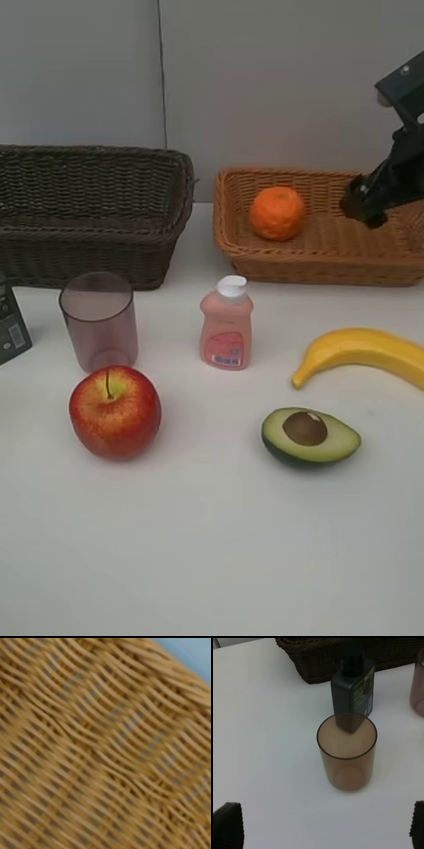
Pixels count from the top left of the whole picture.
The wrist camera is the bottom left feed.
Prompt: Give me the depth of the spot at 160,801. Roughly is fine.
Response: about 27cm

Prompt: Let me know the depth of the spot at 209,743. Roughly is fine.
Response: about 24cm

Prompt: what's the real distance the spot at 166,716 to the spot at 160,801
Roughly is fine.
Response: about 6cm

Prompt: dist the spot at 170,717 to the spot at 118,680? Roughly is fine.
Response: about 3cm

